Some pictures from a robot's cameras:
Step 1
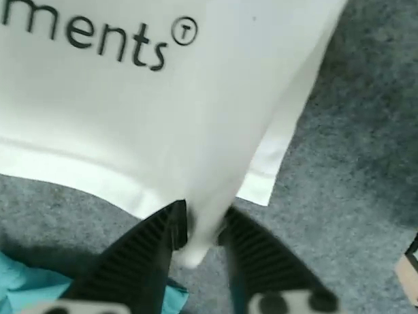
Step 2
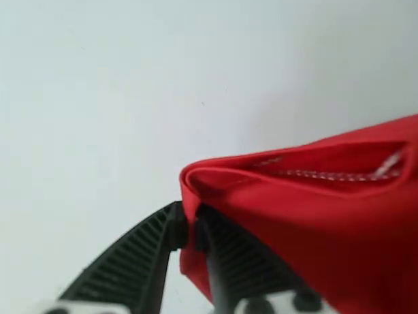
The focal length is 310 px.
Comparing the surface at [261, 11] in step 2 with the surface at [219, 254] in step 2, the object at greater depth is the surface at [261, 11] in step 2.
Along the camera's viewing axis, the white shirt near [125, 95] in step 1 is 5.6 inches out.
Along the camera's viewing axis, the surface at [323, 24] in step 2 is 9.1 inches out.
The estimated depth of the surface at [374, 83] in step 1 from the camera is 6.6 inches.
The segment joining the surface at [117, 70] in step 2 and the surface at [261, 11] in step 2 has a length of 4.6 inches.
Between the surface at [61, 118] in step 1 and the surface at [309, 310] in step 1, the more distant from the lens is the surface at [61, 118] in step 1.
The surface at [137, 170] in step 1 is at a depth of 6.2 inches.
